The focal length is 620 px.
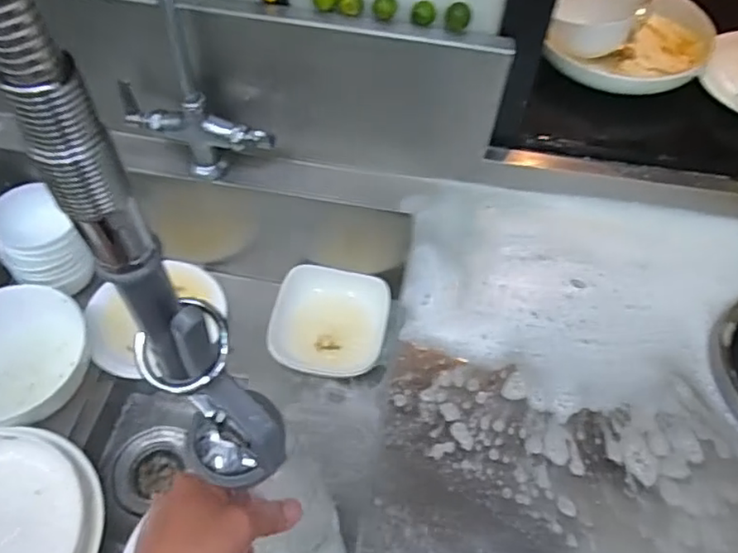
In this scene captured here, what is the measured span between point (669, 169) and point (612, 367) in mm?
273

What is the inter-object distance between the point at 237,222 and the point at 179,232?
0.299 ft

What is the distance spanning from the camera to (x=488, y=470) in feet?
1.903

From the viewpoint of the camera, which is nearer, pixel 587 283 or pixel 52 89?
pixel 52 89

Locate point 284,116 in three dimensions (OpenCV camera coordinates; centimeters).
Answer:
(-10.5, -19.9, 76.8)

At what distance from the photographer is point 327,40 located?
71.1 cm

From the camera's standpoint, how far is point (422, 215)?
29.25 inches

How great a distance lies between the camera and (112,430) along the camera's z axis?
83.3cm

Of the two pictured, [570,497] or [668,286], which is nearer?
[570,497]

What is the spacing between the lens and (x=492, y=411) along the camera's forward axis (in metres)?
0.614

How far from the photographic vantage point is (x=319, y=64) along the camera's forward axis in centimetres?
73.1

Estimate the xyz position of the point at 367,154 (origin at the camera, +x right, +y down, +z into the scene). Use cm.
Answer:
(-0.2, -15.5, 78.8)

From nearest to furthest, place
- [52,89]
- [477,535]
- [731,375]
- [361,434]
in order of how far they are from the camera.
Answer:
[52,89] → [477,535] → [731,375] → [361,434]

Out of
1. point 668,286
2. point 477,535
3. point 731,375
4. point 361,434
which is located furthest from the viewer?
point 361,434

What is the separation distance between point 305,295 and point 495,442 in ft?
1.137

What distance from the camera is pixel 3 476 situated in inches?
27.97

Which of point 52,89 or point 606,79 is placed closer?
point 52,89

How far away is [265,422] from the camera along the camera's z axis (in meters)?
0.340

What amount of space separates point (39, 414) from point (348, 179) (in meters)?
0.480

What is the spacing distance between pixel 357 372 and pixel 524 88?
413 mm

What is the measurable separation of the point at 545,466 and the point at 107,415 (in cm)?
56.2

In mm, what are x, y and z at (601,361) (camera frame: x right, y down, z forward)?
(241, 88, 654)

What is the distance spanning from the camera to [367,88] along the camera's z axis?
2.432ft
